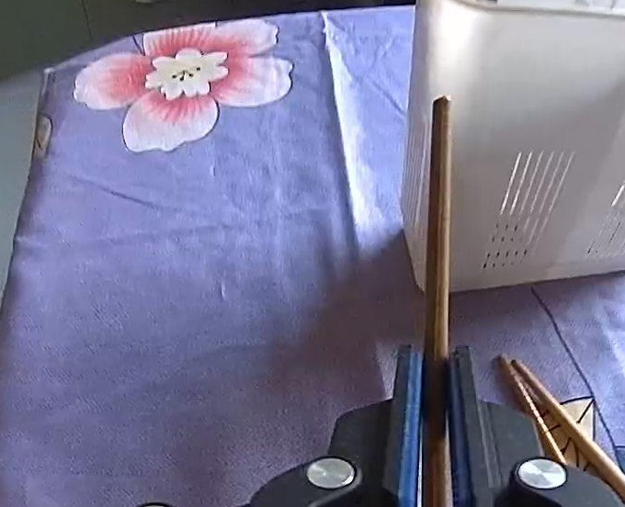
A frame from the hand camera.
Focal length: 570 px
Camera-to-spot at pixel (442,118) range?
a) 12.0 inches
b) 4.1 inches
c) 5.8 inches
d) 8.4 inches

c

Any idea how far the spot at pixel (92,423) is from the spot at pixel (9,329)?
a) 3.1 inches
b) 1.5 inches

a

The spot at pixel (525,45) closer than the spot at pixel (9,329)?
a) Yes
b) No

a

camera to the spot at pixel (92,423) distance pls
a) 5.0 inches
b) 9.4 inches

b

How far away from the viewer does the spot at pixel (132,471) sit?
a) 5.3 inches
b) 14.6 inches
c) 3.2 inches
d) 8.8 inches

d

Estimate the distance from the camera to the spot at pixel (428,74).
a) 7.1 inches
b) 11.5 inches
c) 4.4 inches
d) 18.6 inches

a

